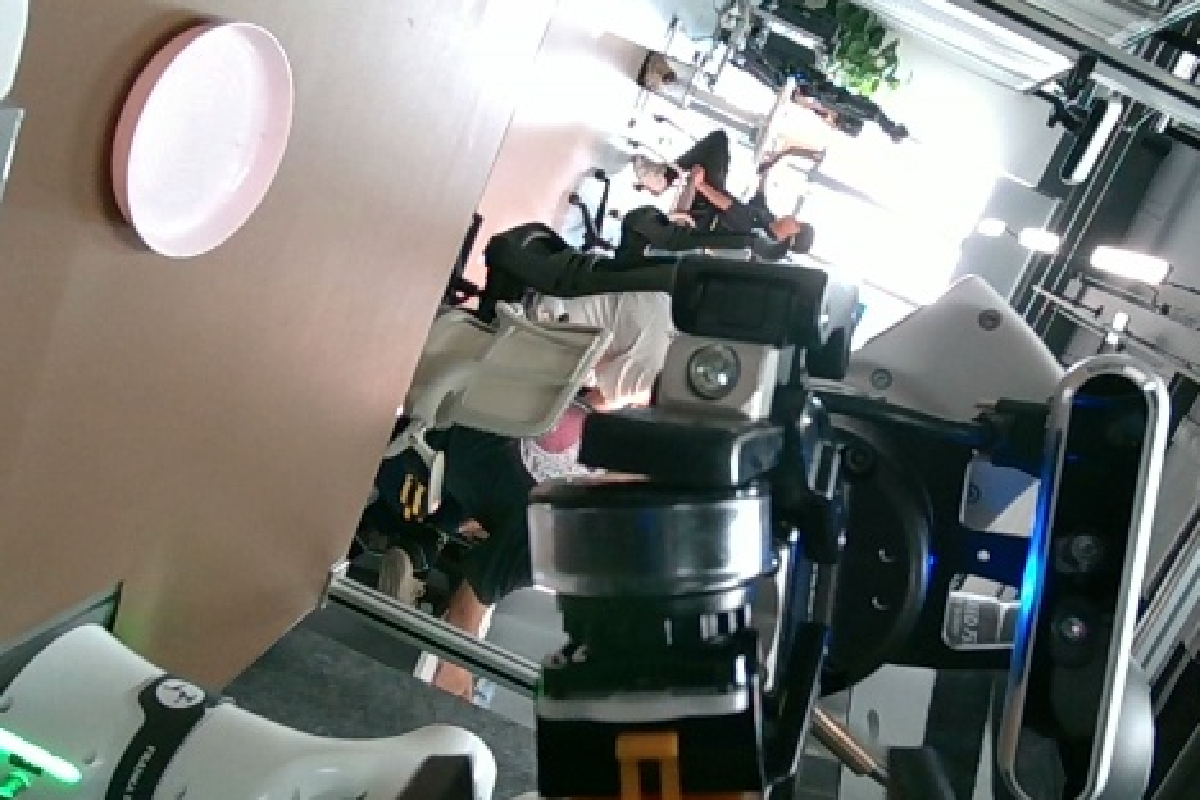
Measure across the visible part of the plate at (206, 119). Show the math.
Physical size ≈ 18.3 cm
Endpoints: (163, 251), (239, 23)
Apparent size = √((239 − 163)² + (251 − 23)²) = 240 px
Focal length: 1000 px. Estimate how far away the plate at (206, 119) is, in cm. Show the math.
Distance = focal length × physical size ÷ apparent size = 1000 × 18.3 ÷ 240 = 76.2 cm
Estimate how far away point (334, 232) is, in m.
1.06
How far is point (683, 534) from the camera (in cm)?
15.1
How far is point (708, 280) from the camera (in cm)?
18.1
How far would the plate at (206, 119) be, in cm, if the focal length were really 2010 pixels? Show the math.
Distance = focal length × physical size ÷ apparent size = 2010 × 18.3 ÷ 240 = 153.3 cm
